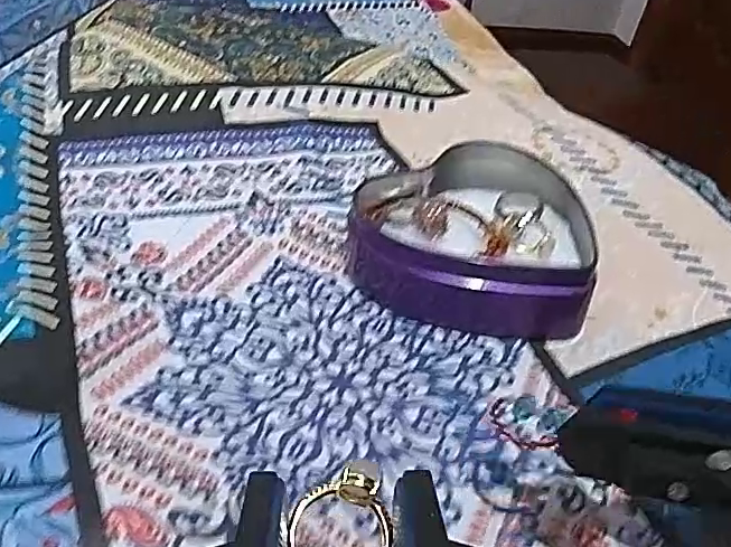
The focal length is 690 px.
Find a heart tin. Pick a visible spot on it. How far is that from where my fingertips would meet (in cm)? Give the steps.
Where the fingertips would meet: pixel (342, 502), depth ≈ 13.1 cm
Heart tin: pixel (472, 260), depth ≈ 24.3 cm
Ahead = object depth - fingertip depth = 24.3 - 13.1 = 11.2 cm
Right of the fingertips ≈ 4.6 cm
Down from the fingertips ≈ -5.7 cm
Total distance = sqrt(ahead^2 + right^2 + down^2) = sqrt(11.2^2 + 4.6^2 + (-5.7)^2) = 13.4 cm
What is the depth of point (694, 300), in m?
0.279
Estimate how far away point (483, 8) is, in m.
1.863
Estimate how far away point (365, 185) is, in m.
0.277
